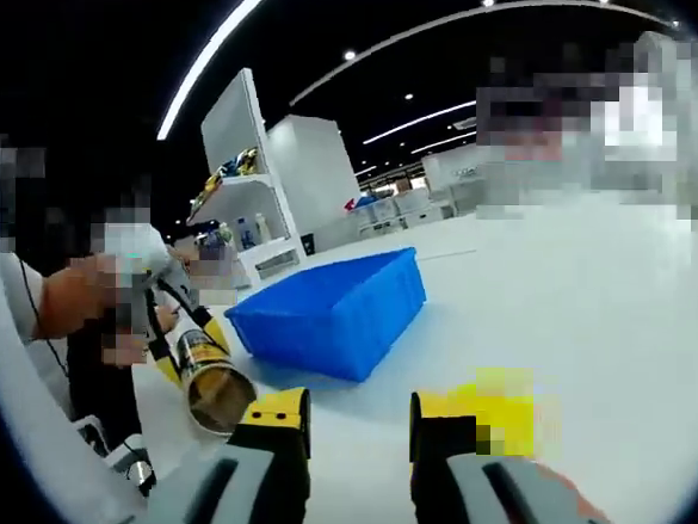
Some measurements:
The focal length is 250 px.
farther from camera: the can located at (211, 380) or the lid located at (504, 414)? can
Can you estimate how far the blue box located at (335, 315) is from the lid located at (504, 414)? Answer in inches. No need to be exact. 5
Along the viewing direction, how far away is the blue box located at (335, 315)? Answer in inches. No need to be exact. 7
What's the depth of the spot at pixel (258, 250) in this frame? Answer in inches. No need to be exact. 46
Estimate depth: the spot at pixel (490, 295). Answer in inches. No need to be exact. 10
